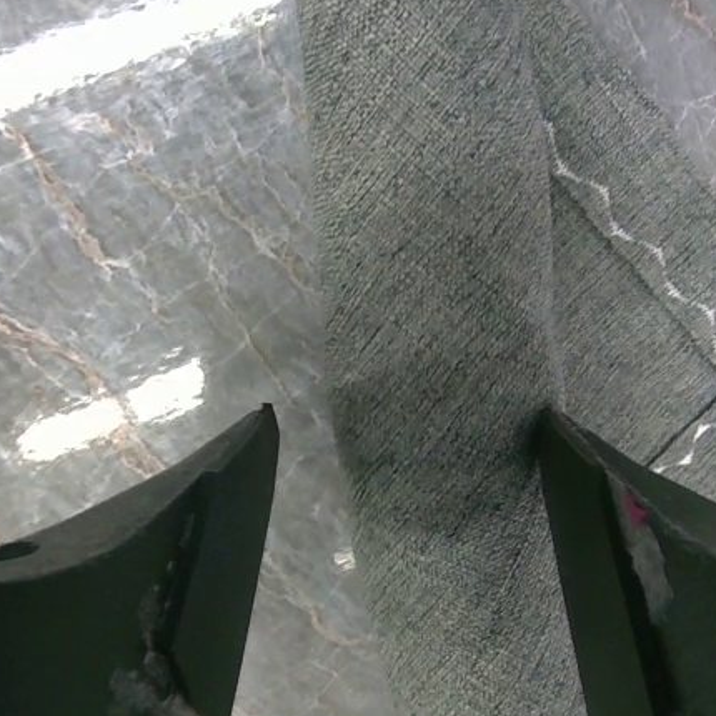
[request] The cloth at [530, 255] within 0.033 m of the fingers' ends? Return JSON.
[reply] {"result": false}
